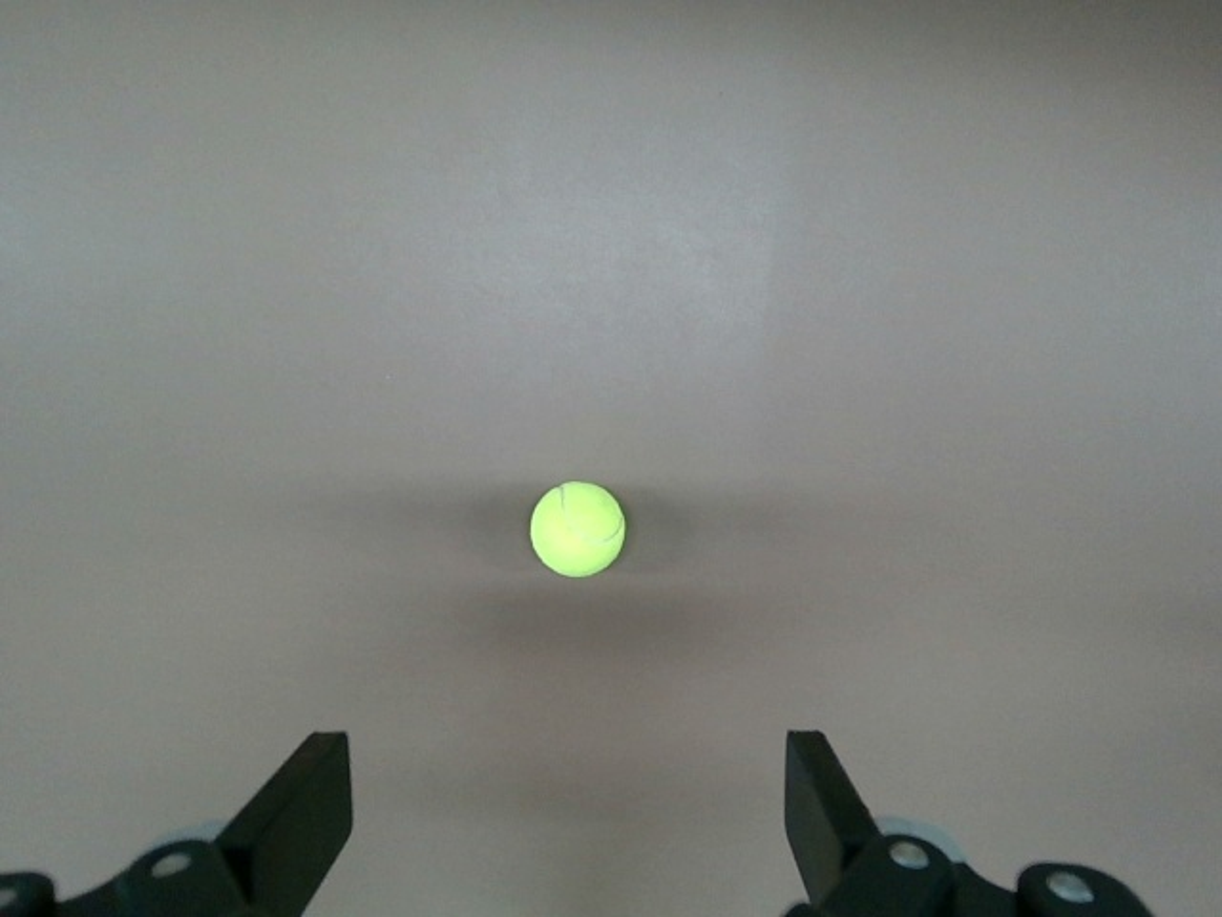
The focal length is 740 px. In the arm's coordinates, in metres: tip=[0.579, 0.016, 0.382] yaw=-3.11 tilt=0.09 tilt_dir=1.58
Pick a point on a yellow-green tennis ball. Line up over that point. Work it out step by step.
Yellow-green tennis ball: pixel (579, 516)
Going straight down, the gripper lands at: (604, 461)
Error right in the picture ≈ -0.014 m
Error up in the picture ≈ -0.021 m
Picture right, in the arm's axes = (cos(yaw), sin(yaw)) = (cos(-3.11), sin(-3.11)) = (-1.000, -0.032)
Picture up, in the arm's axes = (-sin(yaw), cos(yaw)) = (0.032, -1.000)
Move = error right × picture right + error up × picture up = -0.014 × (-1.000, -0.032) + (-0.021) × (0.032, -1.000) = (0.013, 0.021) m
Goal = tip + move = (0.579, 0.016) + (0.013, 0.021) = (0.592, 0.037) m
Length of the move = √(0.013² + 0.021²) = 0.025 m
Lined up before moving (within 0.02 m)? 0.025 ≥ 0.02, so no
